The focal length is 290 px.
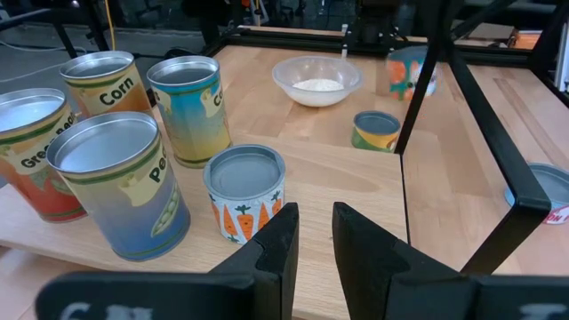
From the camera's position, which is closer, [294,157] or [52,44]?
[294,157]

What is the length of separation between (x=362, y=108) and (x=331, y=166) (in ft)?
0.73

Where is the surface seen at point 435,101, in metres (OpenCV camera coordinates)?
(0.265, -0.110, 0.512)

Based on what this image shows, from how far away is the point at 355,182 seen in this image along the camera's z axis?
0.29 metres

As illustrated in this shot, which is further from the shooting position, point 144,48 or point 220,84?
point 144,48

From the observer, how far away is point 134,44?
10.947ft

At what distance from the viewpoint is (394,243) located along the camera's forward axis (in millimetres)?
72

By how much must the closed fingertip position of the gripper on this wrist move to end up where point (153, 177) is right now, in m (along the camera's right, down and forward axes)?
(-0.100, -0.009, 0.084)

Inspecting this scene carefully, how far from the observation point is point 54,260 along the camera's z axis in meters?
0.28

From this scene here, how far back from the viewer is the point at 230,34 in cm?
77.8

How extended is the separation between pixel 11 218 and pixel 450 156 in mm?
501

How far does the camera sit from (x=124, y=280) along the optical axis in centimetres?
3.5

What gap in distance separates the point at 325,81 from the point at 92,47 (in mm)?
3586

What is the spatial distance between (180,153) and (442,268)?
284 millimetres

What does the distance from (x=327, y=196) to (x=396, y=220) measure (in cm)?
6.6

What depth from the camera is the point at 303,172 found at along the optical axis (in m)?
0.31

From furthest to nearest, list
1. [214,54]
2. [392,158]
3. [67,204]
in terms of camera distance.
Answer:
[214,54] > [392,158] > [67,204]

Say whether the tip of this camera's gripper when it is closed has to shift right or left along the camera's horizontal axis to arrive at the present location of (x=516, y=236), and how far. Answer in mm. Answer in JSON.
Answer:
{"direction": "right", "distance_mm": 75}

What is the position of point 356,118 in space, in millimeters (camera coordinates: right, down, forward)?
(98, -63, 409)

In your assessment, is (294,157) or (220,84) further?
(294,157)

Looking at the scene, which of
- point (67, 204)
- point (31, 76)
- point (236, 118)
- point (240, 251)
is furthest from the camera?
point (31, 76)

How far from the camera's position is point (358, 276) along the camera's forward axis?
76mm

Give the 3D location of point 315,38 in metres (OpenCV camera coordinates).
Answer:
(0.073, -0.322, 0.742)

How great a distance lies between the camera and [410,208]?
12.80 inches

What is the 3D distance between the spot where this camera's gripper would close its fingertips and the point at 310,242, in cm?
14.2

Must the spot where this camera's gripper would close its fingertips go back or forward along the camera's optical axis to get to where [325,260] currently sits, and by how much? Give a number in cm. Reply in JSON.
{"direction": "forward", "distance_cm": 12.0}

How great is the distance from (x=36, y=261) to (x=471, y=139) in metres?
0.56
